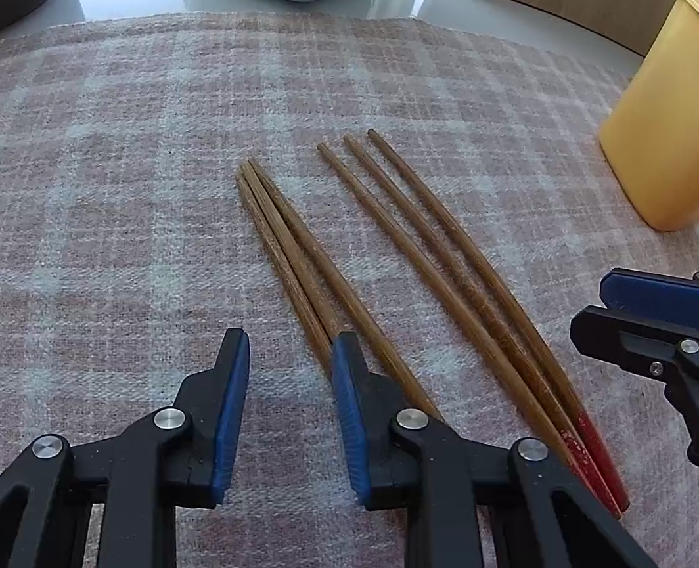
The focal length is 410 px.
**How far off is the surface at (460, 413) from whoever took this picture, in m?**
0.139m

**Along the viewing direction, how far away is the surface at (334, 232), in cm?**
15.7cm

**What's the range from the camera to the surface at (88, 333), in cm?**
11.6cm

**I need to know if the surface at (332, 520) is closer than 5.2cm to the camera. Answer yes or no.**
no

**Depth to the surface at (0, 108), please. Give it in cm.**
13.8cm

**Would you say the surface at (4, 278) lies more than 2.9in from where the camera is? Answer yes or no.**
yes

